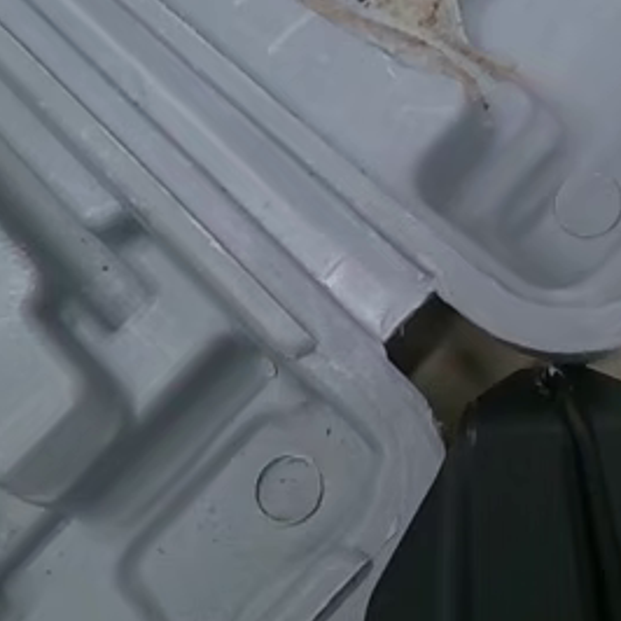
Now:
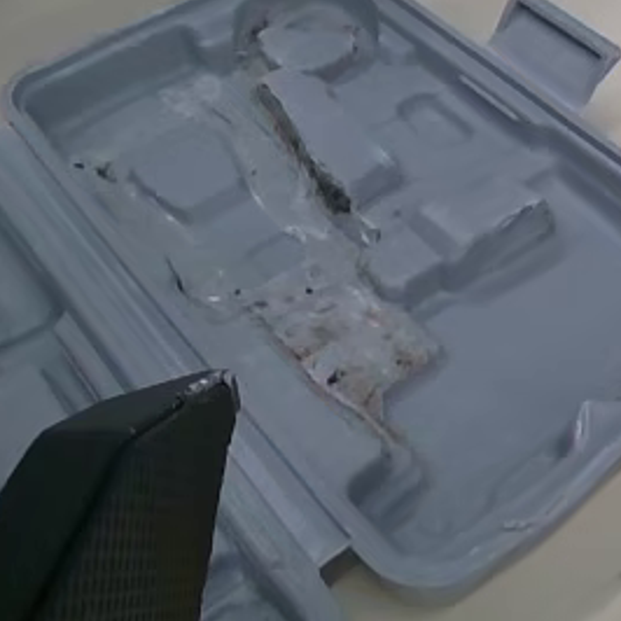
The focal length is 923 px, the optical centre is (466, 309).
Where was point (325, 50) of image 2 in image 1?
out of view
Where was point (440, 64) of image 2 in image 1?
out of view
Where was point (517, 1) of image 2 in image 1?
out of view
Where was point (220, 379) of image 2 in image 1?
on the gripper
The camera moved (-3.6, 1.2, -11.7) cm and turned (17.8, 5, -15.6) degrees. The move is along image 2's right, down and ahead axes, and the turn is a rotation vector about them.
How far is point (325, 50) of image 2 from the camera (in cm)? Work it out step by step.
Match in image 1: out of view, so can't triangulate
Depth ~ 29.1 cm
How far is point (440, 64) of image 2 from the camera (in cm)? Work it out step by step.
Match in image 1: out of view, so can't triangulate
Depth ~ 28.0 cm
